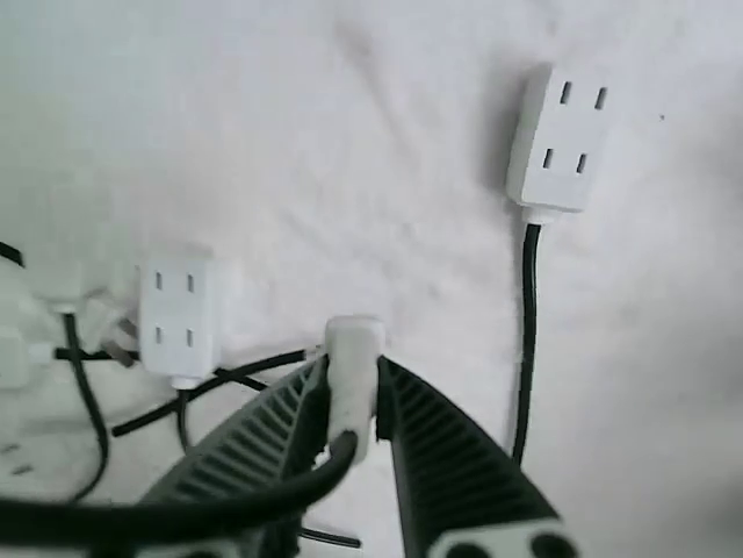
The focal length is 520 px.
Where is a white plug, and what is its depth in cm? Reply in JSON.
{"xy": [565, 111], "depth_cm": 18.6}
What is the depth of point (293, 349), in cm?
23.0
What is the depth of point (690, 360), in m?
0.228
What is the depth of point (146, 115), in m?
0.207
